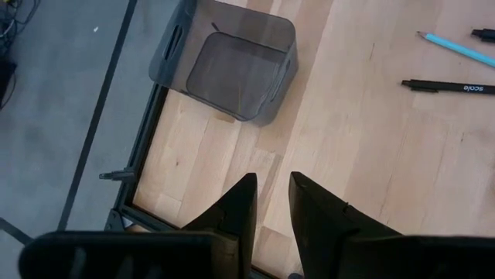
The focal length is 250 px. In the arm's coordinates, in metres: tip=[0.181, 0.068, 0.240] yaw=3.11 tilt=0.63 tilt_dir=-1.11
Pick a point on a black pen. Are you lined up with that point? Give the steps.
Black pen: pixel (420, 85)
Going straight down, the gripper lands at: (317, 189)
Gap right in the picture ≈ 0.134 m
Gap up in the picture ≈ 0.126 m
Picture right, in the arm's axes = (cos(yaw), sin(yaw)) = (cos(3.11), sin(3.11)) = (-1.000, 0.032)
Picture up, in the arm's axes = (-sin(yaw), cos(yaw)) = (-0.032, -1.000)
Move = gap right × picture right + gap up × picture up = 0.134 × (-1.000, 0.032) + 0.126 × (-0.032, -1.000) = (-0.138, -0.122) m
New position = tip + move = (0.181, 0.068) + (-0.138, -0.122) = (0.043, -0.054) m
Length of the move = √((-0.138)² + (-0.122)²) = 0.184 m
Lined up (within 0.02 m)? 0.184 ≥ 0.02, so no
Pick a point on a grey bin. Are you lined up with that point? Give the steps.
Grey bin: pixel (224, 61)
Going straight down, the gripper lands at: (317, 189)
Gap right in the picture ≈ -0.138 m
Gap up in the picture ≈ 0.212 m
Picture right, in the arm's axes = (cos(yaw), sin(yaw)) = (cos(3.11), sin(3.11)) = (-1.000, 0.032)
Picture up, in the arm's axes = (-sin(yaw), cos(yaw)) = (-0.032, -1.000)
Move = gap right × picture right + gap up × picture up = -0.138 × (-1.000, 0.032) + 0.212 × (-0.032, -1.000) = (0.131, -0.216) m
New position = tip + move = (0.181, 0.068) + (0.131, -0.216) = (0.312, -0.148) m
Length of the move = √(0.131² + (-0.216)²) = 0.253 m
Lined up (within 0.02 m)? 0.253 ≥ 0.02, so no
